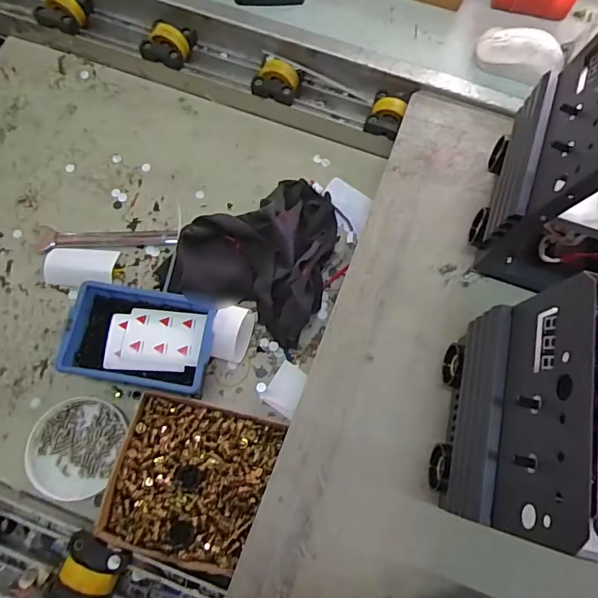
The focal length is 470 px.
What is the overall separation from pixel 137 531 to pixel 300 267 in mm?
296

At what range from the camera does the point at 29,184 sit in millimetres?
582

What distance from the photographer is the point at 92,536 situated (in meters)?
0.42

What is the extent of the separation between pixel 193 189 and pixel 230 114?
0.11m

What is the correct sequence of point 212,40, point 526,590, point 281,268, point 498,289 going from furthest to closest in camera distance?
1. point 212,40
2. point 281,268
3. point 498,289
4. point 526,590

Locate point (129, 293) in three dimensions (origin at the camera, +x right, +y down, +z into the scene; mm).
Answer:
(-181, -6, 500)

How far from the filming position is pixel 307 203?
1.831 ft

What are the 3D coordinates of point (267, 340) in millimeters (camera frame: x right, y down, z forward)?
(-35, 47, 528)

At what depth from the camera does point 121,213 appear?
0.57 meters

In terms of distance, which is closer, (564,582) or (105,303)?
(564,582)

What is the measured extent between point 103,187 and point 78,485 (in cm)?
34.3

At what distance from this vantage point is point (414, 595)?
0.39 meters

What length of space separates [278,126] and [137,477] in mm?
439

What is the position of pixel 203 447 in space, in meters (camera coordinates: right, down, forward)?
(-0.092, 0.143, 0.454)

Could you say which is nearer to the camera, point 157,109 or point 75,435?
point 75,435

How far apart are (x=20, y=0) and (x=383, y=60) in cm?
49.9

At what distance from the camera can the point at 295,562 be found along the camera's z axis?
0.39 meters

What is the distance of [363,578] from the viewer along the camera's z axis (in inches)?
15.23

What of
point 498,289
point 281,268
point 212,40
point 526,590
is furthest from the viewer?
point 212,40

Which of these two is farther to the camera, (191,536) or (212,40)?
(212,40)

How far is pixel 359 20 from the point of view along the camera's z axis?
567mm

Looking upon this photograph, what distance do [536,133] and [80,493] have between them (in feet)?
1.74

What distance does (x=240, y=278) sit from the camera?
528 mm
